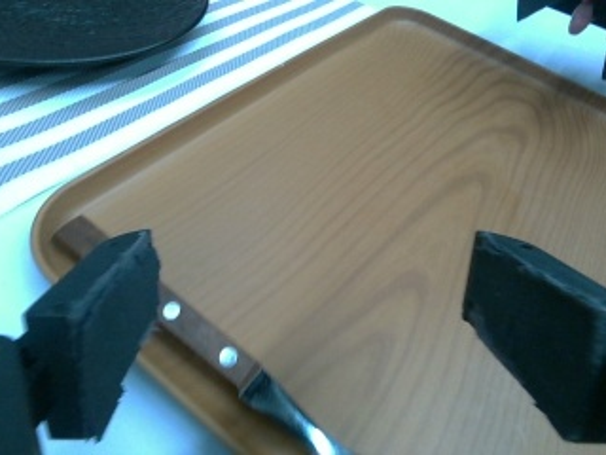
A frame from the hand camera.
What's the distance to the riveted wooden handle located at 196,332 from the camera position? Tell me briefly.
Depth: 14.3 centimetres.
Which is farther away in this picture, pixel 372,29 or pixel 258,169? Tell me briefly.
Pixel 372,29, by depth.
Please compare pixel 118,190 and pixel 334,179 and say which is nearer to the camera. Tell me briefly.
Pixel 118,190, by the look of it.
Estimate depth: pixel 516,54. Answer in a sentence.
That's 36.6 centimetres.
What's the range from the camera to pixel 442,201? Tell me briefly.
Approximately 23.6 centimetres.
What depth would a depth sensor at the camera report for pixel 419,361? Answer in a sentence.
It's roughly 17.1 centimetres from the lens.
